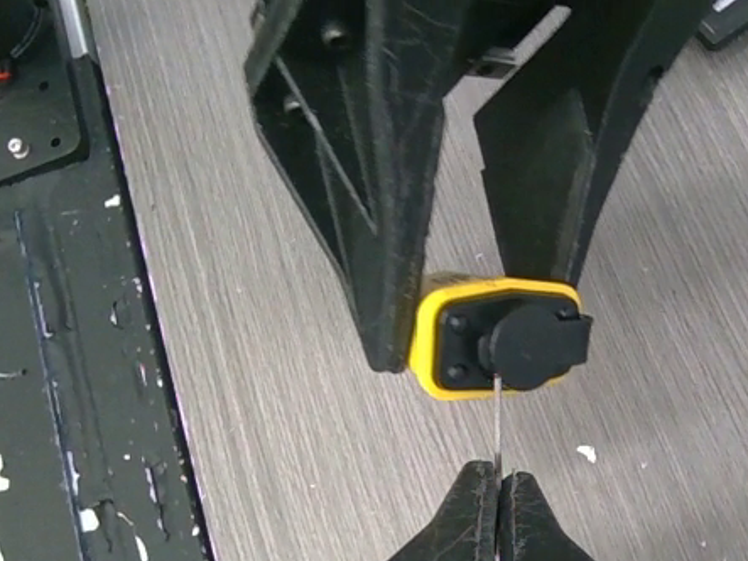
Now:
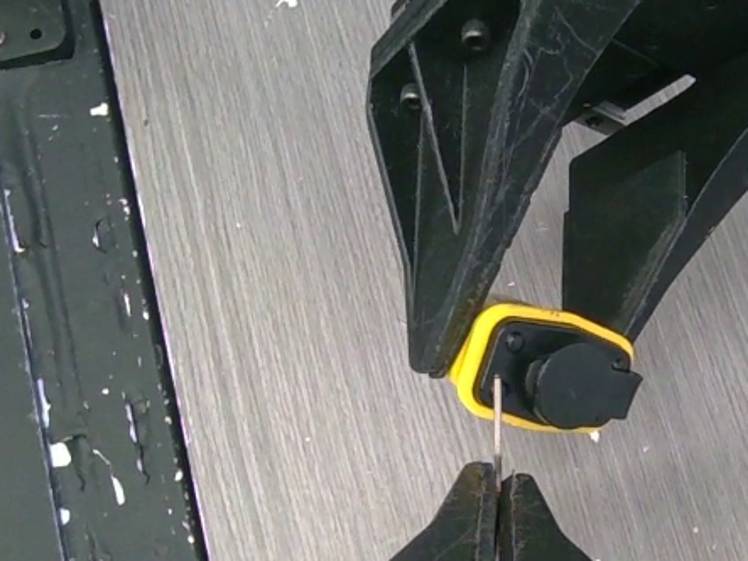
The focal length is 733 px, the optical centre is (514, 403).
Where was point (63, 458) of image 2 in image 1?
[91, 523]
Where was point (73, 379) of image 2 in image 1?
[98, 448]
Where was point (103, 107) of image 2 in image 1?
[116, 198]
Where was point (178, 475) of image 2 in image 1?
[195, 530]
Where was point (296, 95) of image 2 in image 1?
hidden
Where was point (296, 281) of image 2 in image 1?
[294, 336]
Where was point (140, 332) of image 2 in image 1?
[156, 398]
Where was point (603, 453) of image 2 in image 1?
[601, 473]
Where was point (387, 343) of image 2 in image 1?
[381, 386]
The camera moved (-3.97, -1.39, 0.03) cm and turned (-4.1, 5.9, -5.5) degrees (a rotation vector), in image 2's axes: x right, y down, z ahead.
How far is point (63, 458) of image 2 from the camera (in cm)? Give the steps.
Same point in image 1: (91, 523)
Lens distortion: small
Corrected for the turn = (91, 523) rotated by (4.1, -5.9, 5.5) degrees = (-20, 429)
Shift in x = -20 - 63 = -83 px
Pixels from centre = -20 - 514 = -534 px
Depth = (focal length * move right - pixels from centre * move ahead) / shift = (733 * (-3.97) - (-534) * 0.03) / (-83) = (-2910.01 - (-16.02)) / (-83) = -2893.99 / (-83) = 34.9 cm
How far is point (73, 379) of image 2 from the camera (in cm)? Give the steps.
Same point in image 1: (98, 448)
Lens distortion: small
Corrected for the turn = (98, 448) rotated by (4.1, -5.9, 5.5) degrees = (-8, 350)
Shift in x = -8 - 73 = -81 px
Pixels from centre = -8 - 514 = -522 px
Depth = (focal length * move right - pixels from centre * move ahead) / shift = (733 * (-3.97) - (-522) * 0.03) / (-81) = (-2910.01 - (-15.66)) / (-81) = -2894.35 / (-81) = 35.7 cm
